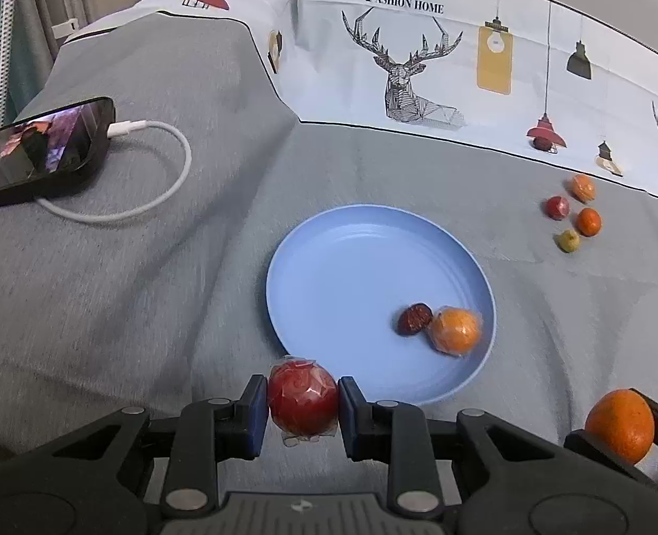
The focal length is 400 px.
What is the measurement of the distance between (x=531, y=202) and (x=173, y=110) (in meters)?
0.43

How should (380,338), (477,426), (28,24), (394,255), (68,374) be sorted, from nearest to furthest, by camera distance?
(477,426) < (68,374) < (380,338) < (394,255) < (28,24)

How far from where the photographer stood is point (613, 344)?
0.34 metres

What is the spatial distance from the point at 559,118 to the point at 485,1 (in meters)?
0.23

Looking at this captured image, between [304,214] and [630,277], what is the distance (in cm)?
42.4

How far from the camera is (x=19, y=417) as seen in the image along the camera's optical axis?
113 mm

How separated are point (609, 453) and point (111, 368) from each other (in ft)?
0.74

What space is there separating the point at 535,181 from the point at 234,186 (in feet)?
1.37

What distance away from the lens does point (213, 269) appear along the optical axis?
11.46 inches

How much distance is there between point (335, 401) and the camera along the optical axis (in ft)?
0.43

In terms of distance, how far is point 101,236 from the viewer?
0.17m

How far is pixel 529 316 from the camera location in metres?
0.35

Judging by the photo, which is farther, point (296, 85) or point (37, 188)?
point (296, 85)

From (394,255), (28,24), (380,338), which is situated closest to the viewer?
(380,338)

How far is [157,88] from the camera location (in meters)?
0.26

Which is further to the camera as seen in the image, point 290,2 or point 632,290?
point 290,2

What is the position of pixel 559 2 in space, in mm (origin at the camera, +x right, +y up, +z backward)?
(402, 460, -473)

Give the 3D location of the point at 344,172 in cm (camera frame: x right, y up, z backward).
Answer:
(1.8, 11.1, -44.9)

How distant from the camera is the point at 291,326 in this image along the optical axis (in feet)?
1.02

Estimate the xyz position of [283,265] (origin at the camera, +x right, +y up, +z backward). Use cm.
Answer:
(-3.9, 0.1, -33.7)

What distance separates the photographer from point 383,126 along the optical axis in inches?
20.50

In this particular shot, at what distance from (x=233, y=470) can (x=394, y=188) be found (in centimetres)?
33.8

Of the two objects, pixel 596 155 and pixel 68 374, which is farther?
pixel 596 155
